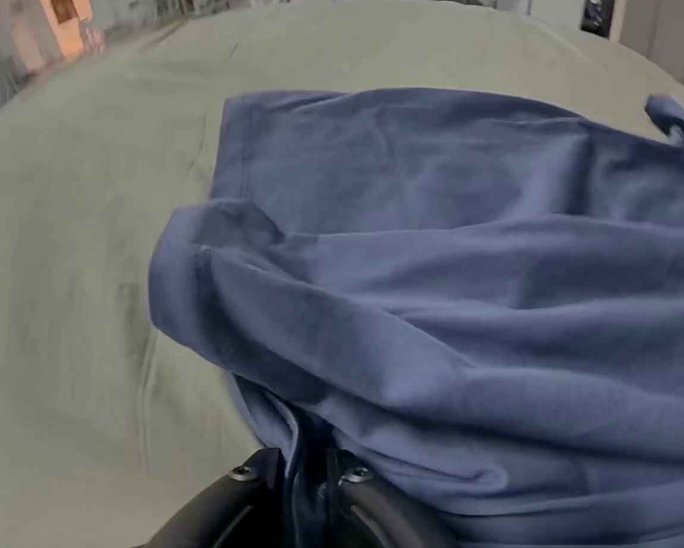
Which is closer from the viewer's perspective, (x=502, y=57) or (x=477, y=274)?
(x=477, y=274)

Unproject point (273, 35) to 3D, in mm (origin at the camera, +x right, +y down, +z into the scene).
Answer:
(-84, -329, 386)

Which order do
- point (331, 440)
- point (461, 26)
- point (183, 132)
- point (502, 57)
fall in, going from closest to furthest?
point (331, 440) < point (183, 132) < point (502, 57) < point (461, 26)

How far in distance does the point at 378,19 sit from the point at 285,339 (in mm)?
548

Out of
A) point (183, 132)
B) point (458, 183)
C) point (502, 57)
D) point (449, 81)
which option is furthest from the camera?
point (502, 57)

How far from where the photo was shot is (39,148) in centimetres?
24.5

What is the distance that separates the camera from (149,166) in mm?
181

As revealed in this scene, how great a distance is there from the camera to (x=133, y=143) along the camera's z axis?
8.07 inches

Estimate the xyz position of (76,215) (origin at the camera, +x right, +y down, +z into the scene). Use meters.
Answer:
(-0.156, -0.040, 0.158)

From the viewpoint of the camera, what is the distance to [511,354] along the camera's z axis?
10.7 centimetres

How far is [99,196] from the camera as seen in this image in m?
0.167

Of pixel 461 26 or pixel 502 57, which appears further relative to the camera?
pixel 461 26

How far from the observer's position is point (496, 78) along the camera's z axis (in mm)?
272

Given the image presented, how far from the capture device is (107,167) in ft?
0.617

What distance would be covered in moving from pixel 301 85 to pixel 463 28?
1.215ft

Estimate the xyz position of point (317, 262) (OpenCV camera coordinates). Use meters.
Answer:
(-0.010, -0.005, 0.141)

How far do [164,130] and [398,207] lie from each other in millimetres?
179

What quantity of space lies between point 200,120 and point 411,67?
193 mm

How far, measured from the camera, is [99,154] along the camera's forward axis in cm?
20.4

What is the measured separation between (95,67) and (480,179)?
75.8cm

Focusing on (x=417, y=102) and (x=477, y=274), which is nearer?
(x=477, y=274)

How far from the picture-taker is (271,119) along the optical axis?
18.5 centimetres

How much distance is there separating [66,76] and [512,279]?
0.968 metres
